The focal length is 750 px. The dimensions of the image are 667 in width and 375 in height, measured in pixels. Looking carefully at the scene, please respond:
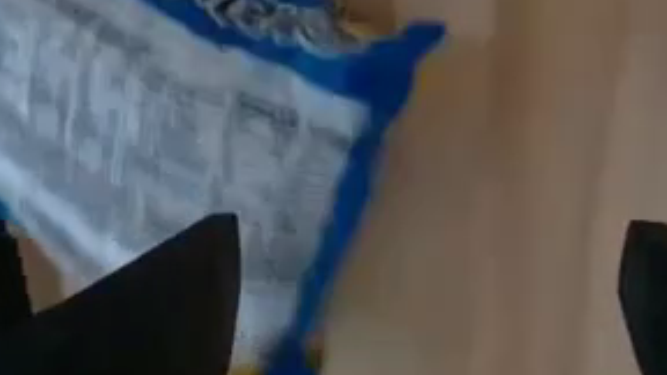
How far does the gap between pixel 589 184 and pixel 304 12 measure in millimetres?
66

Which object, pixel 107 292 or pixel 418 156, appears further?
pixel 418 156

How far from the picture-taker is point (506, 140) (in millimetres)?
151

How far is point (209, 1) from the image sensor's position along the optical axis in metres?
0.147

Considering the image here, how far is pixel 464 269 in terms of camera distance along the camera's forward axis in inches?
6.63

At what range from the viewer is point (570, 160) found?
0.481ft

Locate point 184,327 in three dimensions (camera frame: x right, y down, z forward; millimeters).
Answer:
(-16, 15, 83)

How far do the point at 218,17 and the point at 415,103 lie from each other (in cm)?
4.4

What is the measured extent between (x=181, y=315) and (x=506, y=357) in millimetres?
111

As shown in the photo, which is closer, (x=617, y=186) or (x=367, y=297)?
(x=617, y=186)

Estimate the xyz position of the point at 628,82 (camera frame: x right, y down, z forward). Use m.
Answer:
(0.055, -0.020, 0.135)

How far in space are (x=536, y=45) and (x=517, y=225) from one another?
0.130 feet

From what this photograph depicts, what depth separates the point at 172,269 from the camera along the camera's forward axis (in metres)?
0.087

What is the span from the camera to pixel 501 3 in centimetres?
13.9

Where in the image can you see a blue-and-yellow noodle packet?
(142, 98)

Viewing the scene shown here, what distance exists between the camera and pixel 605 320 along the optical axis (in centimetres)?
15.9

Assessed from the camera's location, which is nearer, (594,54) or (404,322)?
(594,54)

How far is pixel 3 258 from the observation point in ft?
0.782
